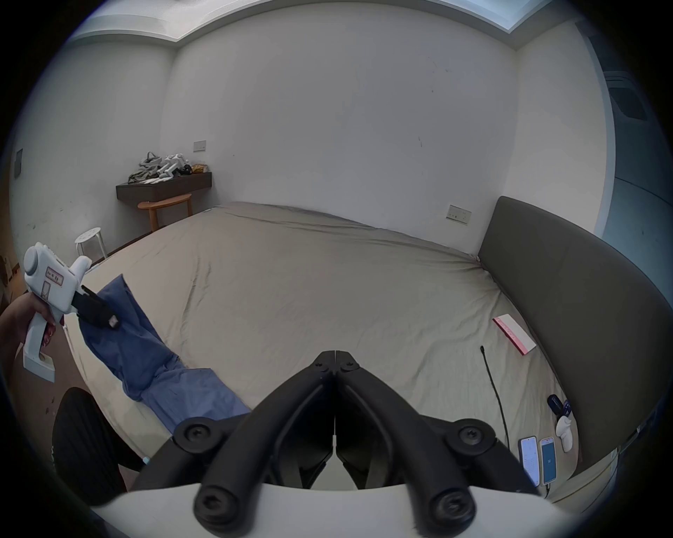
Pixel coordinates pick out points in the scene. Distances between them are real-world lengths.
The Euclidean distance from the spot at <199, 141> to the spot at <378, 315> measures 1.99 meters.
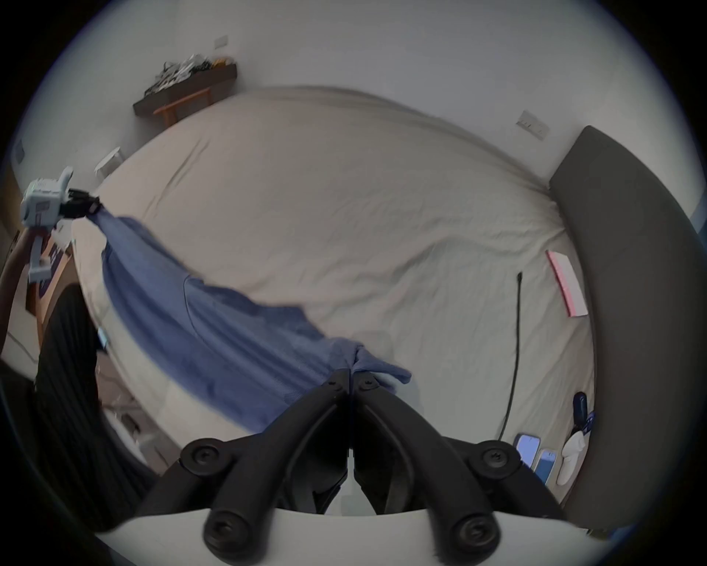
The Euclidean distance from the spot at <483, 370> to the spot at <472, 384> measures 0.03 meters.
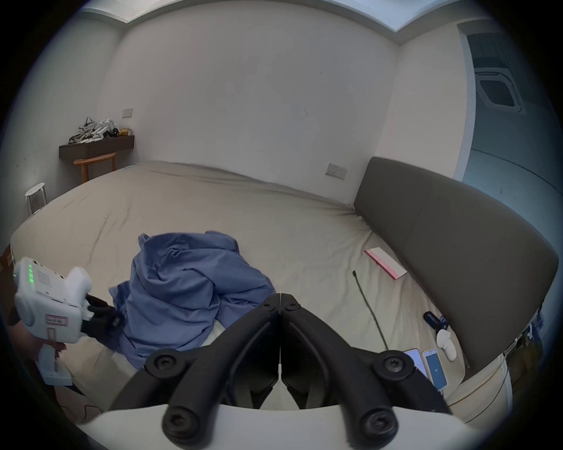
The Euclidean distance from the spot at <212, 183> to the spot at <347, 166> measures 1.08 meters.
